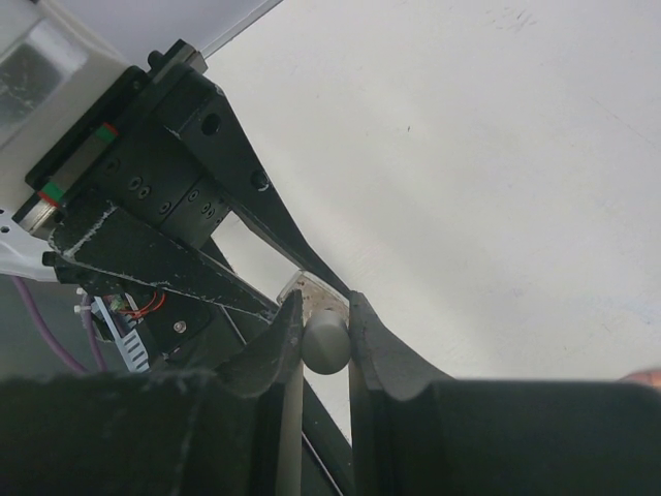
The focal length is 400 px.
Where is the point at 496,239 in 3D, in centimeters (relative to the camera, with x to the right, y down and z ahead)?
(17.5, -1.5, 42.7)

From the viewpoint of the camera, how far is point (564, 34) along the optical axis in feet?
1.57

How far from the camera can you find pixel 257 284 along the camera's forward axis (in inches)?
18.37

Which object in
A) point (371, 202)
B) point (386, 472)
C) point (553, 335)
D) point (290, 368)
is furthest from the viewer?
point (371, 202)

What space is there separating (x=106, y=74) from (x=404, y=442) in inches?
4.84

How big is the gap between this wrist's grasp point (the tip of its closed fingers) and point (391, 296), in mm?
292

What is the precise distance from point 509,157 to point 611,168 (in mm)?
103

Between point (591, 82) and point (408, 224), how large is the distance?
0.875 feet

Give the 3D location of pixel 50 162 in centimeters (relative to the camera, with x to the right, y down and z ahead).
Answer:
(-8.4, -2.7, 11.8)

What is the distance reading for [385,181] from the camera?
47.0 cm

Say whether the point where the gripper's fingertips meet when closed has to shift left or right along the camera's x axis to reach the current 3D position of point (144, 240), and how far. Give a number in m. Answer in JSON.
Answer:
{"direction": "left", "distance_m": 0.062}

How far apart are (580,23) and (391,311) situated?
41.5cm

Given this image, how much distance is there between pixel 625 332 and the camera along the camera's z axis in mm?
379

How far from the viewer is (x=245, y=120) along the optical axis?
535 millimetres

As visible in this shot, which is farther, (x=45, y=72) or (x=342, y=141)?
(x=342, y=141)

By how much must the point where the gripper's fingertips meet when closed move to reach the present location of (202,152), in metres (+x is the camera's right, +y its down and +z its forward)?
(-0.042, -0.052, -0.014)

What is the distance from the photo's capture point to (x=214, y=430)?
3.4 cm

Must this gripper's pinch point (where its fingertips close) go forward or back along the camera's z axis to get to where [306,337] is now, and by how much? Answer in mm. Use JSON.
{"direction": "back", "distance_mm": 30}

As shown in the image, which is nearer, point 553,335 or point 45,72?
point 45,72

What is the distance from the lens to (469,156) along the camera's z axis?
458mm

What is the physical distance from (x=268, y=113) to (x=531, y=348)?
41.8cm

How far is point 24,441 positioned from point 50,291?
1.963ft

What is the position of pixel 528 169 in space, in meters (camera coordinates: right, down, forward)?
(0.216, -0.092, 0.441)

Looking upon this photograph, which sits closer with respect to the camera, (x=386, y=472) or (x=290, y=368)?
(x=386, y=472)

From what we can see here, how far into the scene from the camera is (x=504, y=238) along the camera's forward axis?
0.43 metres

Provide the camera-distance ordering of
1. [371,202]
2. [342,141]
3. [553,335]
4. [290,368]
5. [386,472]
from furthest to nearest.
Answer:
[342,141] → [371,202] → [553,335] → [290,368] → [386,472]

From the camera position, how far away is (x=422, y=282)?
0.43 m
